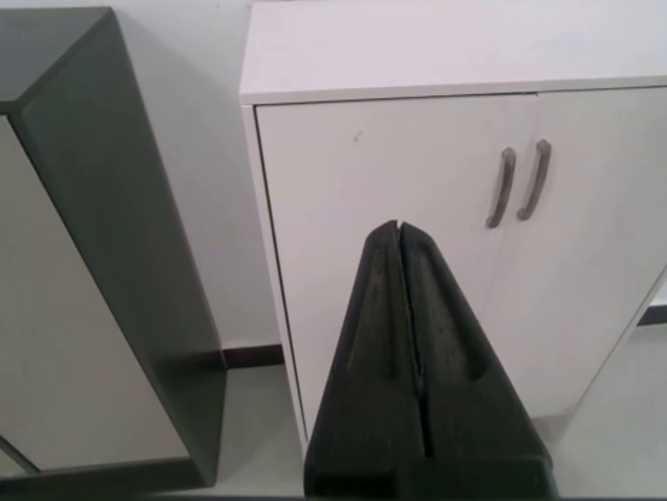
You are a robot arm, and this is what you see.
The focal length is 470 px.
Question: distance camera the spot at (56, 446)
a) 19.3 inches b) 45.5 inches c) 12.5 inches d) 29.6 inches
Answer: d

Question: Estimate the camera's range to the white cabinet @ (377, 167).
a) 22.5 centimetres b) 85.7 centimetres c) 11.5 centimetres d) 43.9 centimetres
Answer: d

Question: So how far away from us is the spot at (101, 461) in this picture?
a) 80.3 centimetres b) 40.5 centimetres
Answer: a

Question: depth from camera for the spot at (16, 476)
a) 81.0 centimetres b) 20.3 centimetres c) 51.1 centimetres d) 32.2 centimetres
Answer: a

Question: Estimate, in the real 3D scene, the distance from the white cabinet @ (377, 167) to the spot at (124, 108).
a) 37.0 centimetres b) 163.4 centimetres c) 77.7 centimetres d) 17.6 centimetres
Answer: a

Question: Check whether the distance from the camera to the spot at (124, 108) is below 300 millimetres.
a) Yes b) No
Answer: b

